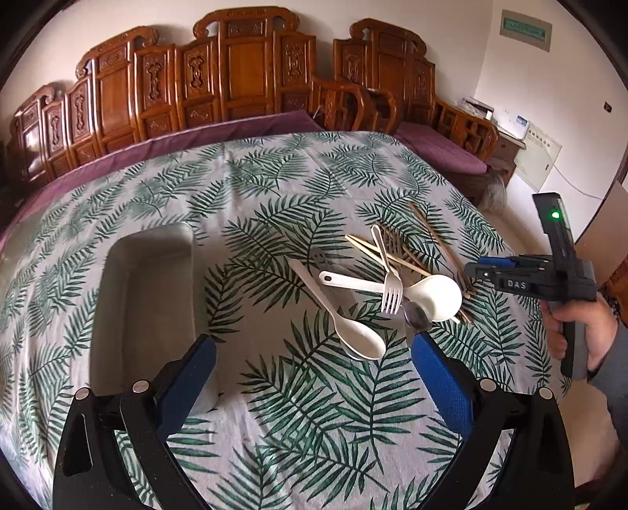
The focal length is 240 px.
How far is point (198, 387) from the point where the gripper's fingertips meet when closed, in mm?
68

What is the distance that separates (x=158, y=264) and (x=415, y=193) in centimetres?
46.6

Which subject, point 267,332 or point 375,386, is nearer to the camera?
point 375,386

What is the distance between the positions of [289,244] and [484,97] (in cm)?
208.3

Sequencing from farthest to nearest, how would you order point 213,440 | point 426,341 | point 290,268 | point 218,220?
point 218,220 > point 290,268 > point 213,440 > point 426,341

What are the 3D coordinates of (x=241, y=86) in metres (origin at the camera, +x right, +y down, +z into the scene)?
(-0.351, -0.874, 0.889)

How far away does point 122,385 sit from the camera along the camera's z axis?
0.544ft

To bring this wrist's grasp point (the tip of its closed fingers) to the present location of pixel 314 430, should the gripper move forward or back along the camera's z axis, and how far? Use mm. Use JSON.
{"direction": "forward", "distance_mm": 49}

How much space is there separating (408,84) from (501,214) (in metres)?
1.16

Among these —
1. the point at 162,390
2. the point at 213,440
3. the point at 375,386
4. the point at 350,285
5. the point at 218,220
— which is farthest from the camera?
the point at 218,220

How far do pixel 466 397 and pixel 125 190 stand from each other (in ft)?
1.98

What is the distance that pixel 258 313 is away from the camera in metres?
0.25

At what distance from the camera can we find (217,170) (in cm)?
43.7

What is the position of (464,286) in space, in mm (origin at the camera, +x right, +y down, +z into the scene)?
(217, 27, 299)

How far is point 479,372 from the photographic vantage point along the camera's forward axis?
8.54 inches

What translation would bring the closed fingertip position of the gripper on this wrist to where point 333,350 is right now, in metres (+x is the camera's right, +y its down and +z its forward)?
(0.020, 0.049, 0.102)

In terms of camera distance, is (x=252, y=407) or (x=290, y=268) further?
(x=290, y=268)

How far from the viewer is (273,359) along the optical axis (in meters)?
0.22

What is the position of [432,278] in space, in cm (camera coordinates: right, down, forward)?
(14.0, 1.3, 26.1)

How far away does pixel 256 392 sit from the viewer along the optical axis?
0.650 feet

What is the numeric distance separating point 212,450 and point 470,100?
82.87 inches

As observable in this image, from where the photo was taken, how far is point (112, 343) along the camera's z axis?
180mm

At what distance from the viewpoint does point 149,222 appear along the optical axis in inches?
12.90

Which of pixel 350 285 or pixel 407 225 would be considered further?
pixel 407 225

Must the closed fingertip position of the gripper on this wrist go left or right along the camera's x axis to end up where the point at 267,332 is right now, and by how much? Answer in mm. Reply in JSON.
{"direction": "left", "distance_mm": 47}

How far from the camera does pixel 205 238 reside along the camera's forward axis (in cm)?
31.3

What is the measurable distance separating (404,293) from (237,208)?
0.27 m
